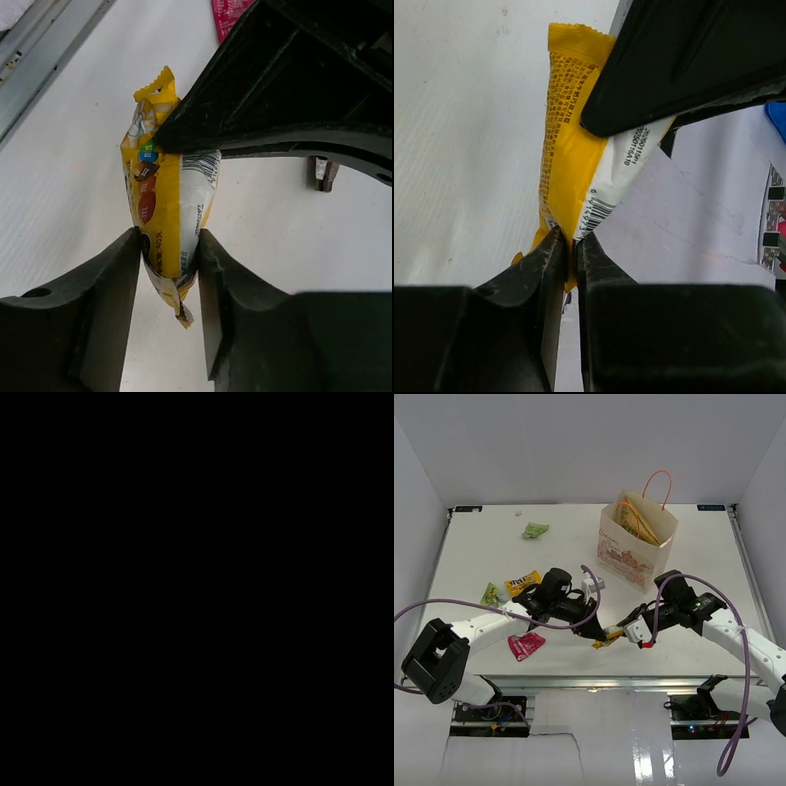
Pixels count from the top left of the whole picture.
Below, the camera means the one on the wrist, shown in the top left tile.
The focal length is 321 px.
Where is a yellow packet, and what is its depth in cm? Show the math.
Location: (163, 184)
Opposite edges: (129, 204), (215, 190)
Apparent size = sqrt((215 - 129)^2 + (204 - 190)^2) = 87 px
True size ≈ 4.1 cm
Depth = focal length * true size / apparent size = 321 * 4.1 / 87 = 15.1 cm
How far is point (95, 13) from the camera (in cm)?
27.3
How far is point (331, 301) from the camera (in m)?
0.033
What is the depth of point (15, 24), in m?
0.238
